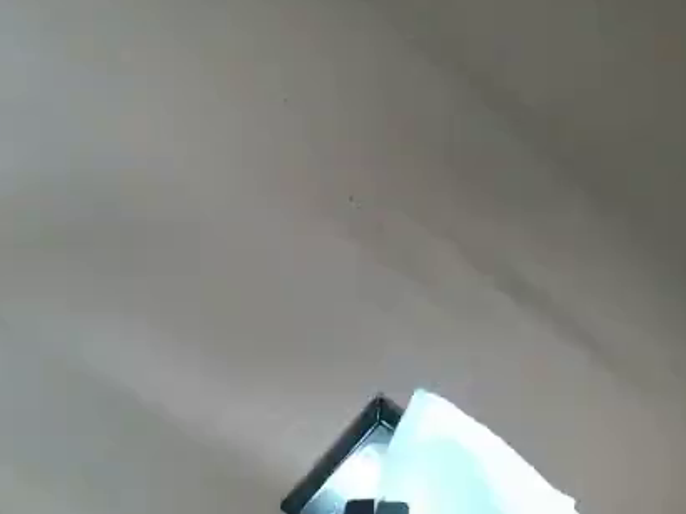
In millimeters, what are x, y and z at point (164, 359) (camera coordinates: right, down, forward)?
(-138, 81, 519)

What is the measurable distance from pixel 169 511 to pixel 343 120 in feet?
1.177

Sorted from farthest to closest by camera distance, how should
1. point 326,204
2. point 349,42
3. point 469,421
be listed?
point 326,204, point 349,42, point 469,421

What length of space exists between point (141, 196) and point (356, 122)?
0.163 meters

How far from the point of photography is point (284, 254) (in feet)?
1.612

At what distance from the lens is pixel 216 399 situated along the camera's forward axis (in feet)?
1.727

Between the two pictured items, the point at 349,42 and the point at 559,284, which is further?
the point at 559,284

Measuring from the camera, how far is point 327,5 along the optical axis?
0.444m

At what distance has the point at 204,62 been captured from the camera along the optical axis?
0.458 m

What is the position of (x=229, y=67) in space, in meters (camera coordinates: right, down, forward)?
(-0.075, -0.127, 0.458)

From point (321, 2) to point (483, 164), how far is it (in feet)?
0.508

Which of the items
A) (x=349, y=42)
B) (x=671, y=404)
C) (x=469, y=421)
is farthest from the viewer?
(x=671, y=404)

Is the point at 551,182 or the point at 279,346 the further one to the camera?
the point at 279,346

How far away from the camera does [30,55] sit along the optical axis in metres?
0.463

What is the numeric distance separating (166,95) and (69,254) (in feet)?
0.455

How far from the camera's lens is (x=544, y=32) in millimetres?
441

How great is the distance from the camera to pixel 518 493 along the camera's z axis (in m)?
0.165

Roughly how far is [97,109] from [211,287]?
0.145m

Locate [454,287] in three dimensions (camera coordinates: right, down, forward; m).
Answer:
(0.086, 0.024, 0.493)

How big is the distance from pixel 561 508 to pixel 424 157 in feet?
1.094

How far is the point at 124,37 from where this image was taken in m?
0.457

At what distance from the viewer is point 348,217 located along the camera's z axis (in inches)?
18.96
